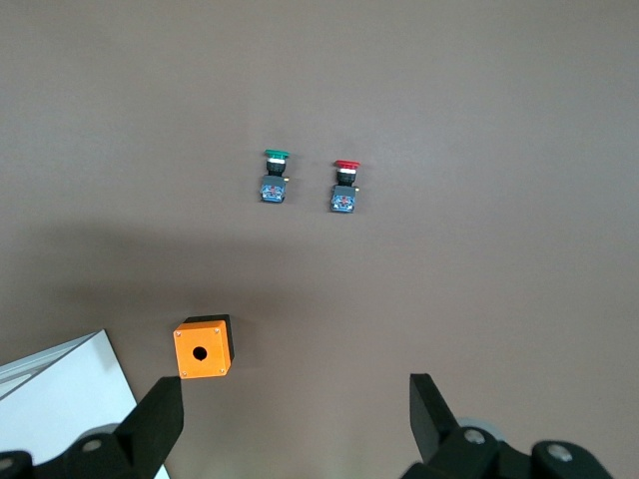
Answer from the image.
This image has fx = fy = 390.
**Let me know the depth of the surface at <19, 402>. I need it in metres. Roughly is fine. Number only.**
0.44

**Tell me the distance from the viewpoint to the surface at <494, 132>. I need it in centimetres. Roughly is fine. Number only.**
60

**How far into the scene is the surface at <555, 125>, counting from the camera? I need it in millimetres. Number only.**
599

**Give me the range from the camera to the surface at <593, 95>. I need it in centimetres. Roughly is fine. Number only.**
59

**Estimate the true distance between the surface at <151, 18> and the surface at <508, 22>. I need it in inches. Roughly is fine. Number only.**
21

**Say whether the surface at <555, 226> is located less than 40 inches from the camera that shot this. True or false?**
true

